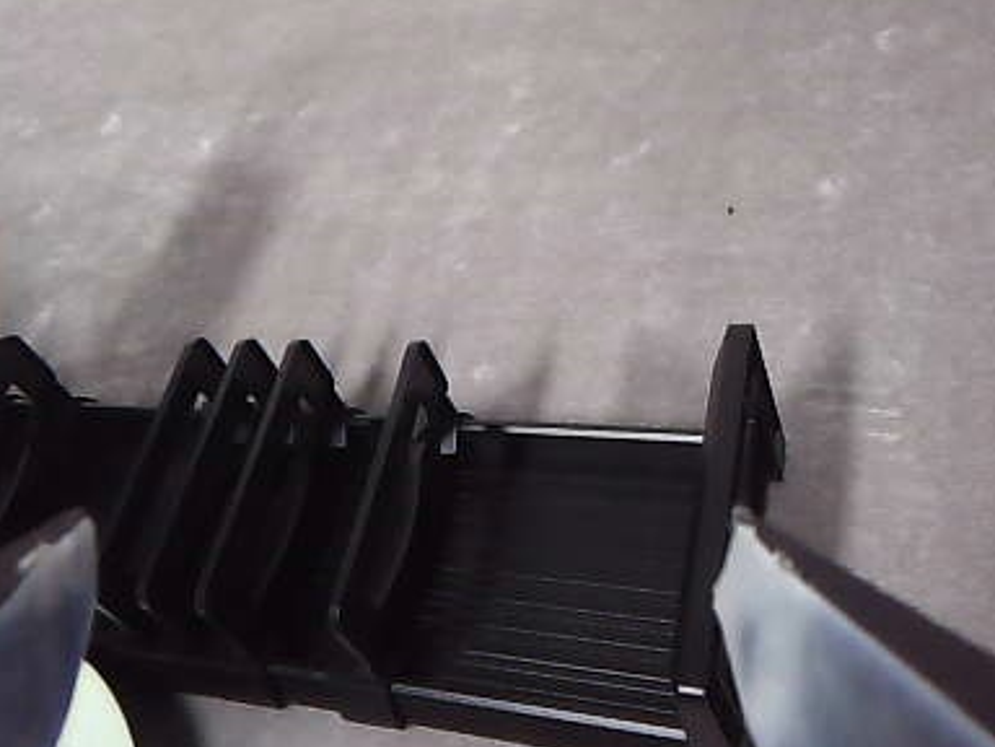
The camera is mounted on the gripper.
Projected onto the approach axis, the distance from the fingertips to the rack seen at column 428, row 564 comes to 24.9 cm.
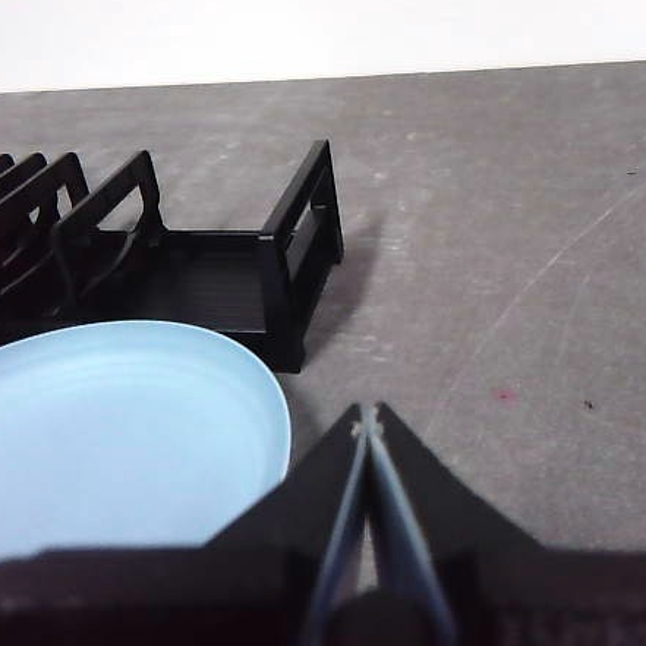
Projected onto the approach axis, the distance from the fingertips to the blue plate seen at column 120, row 432 comes to 14.8 cm.
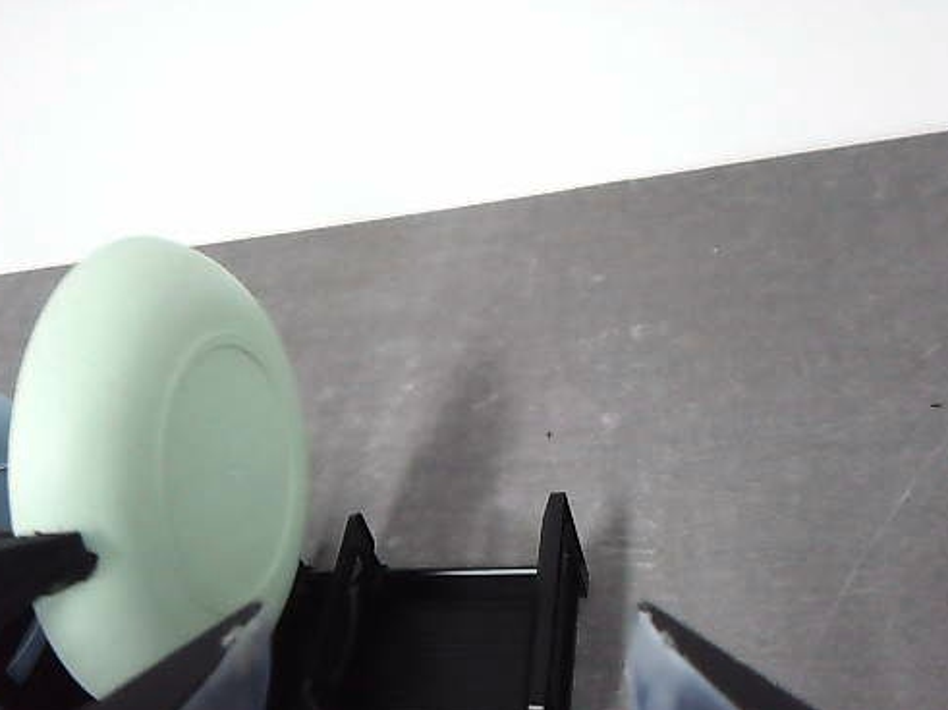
Projected onto the approach axis, the distance from the fingertips to the round pale green plate seen at column 159, row 444 comes to 18.6 cm.
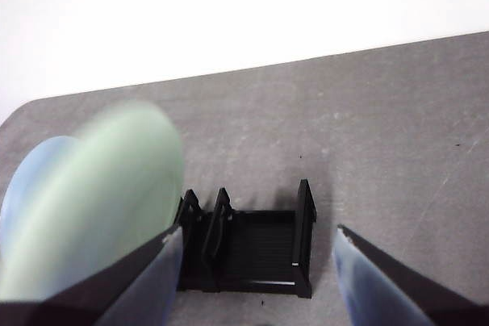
Projected onto the approach axis, the distance from the fingertips to the round pale green plate seen at column 111, row 194 comes to 15.2 cm.
